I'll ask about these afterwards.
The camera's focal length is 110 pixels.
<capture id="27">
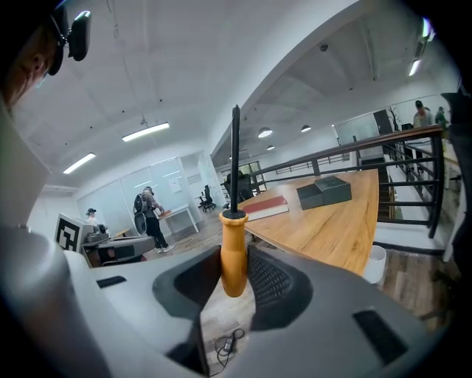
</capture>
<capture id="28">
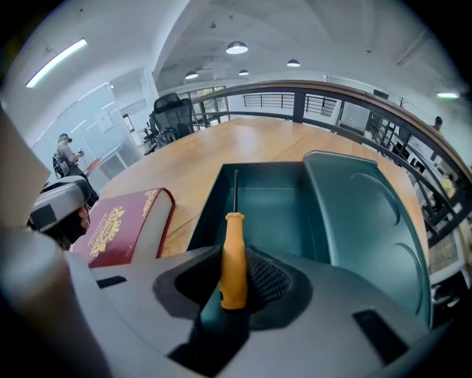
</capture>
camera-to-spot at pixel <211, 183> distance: 0.24 m.
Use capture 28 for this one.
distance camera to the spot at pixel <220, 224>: 0.16 m.
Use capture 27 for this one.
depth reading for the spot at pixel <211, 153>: 3.79 m.
